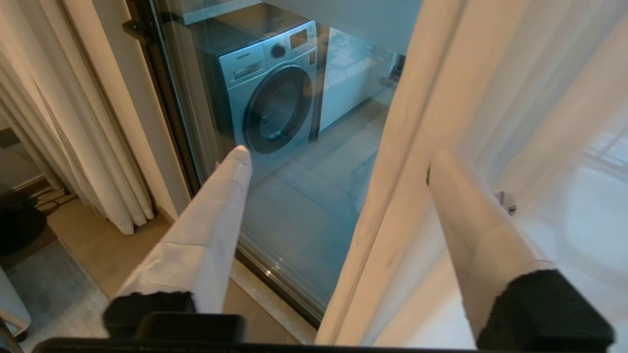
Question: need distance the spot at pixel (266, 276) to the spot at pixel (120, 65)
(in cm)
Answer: Estimated: 100.3 cm.

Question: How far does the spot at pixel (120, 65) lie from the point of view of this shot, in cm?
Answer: It's 93.8 cm away.

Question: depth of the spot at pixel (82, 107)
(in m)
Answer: Its depth is about 1.109 m.

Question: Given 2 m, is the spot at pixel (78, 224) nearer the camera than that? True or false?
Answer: true

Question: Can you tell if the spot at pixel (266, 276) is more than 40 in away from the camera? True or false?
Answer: true

